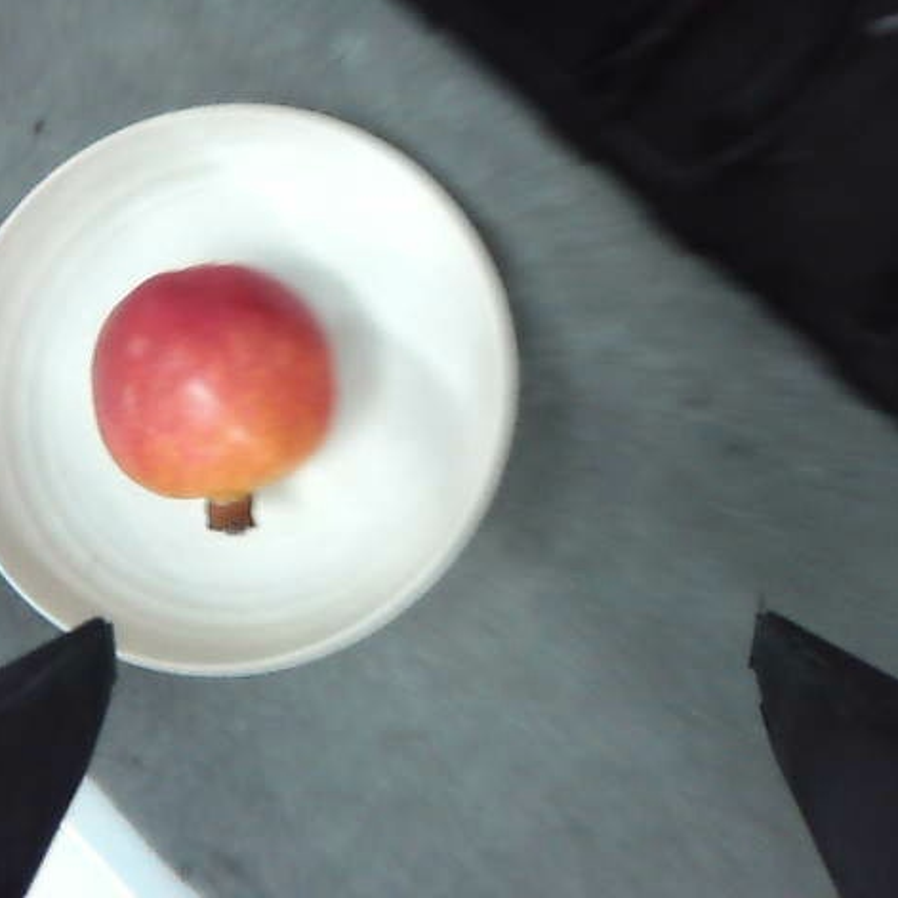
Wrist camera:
closer to camera (the plate at [285, 191] vs the fruit): the fruit
width across the fruit: 0.074 metres
